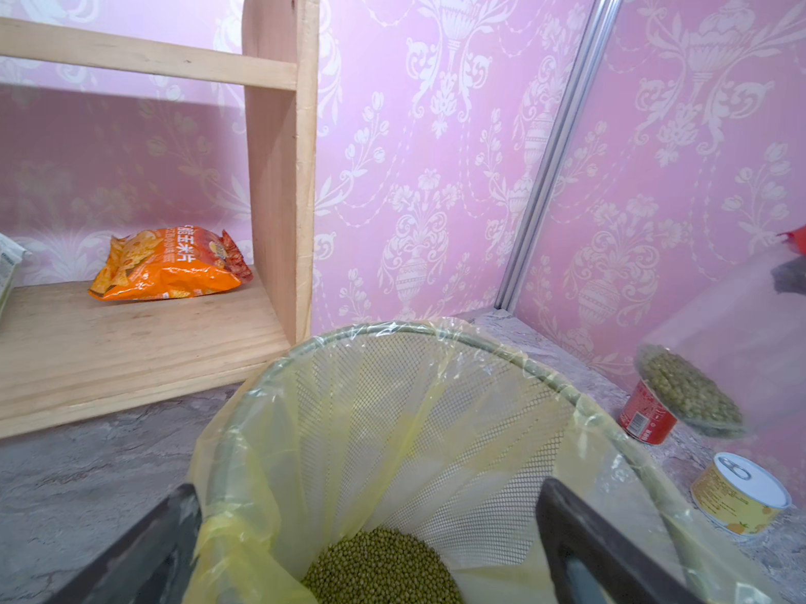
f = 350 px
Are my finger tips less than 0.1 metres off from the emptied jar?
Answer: no
